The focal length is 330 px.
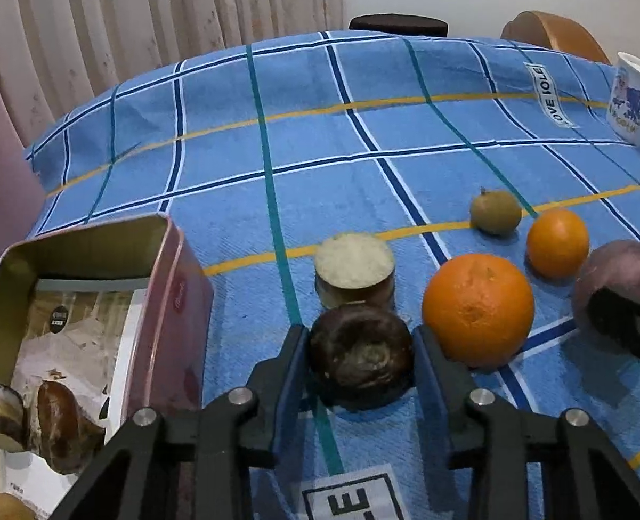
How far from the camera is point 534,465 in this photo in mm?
88

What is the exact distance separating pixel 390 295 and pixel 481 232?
0.076m

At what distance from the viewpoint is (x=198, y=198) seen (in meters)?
0.213

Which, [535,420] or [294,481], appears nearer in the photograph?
[535,420]

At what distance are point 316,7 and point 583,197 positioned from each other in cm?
214.0

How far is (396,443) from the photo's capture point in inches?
4.13

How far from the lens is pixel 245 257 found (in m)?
0.172

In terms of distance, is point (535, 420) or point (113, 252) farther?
point (113, 252)

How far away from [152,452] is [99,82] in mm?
1121

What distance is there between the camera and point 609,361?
0.343ft

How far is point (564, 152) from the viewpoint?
0.215 metres

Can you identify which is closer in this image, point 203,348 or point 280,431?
point 280,431

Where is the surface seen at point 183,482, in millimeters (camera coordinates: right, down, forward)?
(-50, 77, 87)

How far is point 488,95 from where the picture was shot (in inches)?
10.61

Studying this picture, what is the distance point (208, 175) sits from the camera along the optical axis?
23.0 centimetres

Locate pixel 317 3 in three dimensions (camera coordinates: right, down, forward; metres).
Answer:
(-0.070, -1.626, 1.620)

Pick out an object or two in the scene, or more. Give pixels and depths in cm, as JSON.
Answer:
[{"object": "dark brown round fruit", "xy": [360, 360], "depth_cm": 10.8}, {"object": "open pink tin", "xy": [179, 267], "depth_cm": 12.7}, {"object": "small brown-green fruit", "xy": [496, 213], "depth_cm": 15.5}]

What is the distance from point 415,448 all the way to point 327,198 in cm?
14.6
